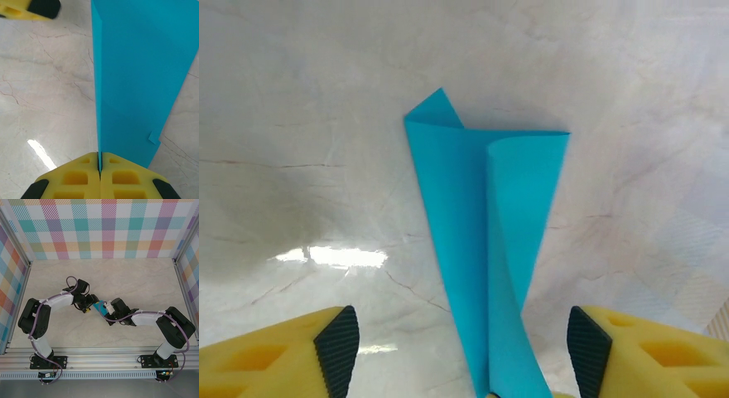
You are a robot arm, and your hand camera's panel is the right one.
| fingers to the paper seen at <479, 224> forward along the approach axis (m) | 0.052 |
